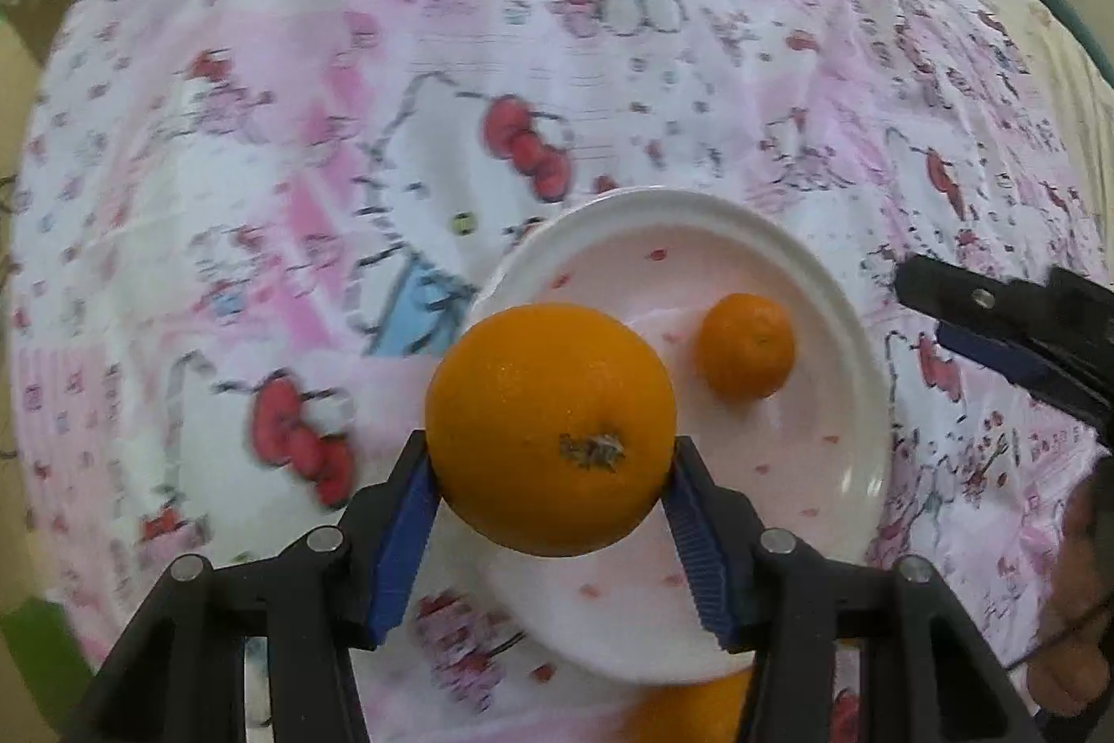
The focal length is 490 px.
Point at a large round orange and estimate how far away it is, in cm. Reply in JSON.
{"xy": [548, 404], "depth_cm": 9.0}
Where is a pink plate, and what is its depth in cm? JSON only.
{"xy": [651, 259], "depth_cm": 20.8}
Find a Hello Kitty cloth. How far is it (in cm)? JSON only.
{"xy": [362, 46], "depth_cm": 19.9}
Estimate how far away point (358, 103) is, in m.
0.193
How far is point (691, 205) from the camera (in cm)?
20.7
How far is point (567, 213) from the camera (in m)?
0.187
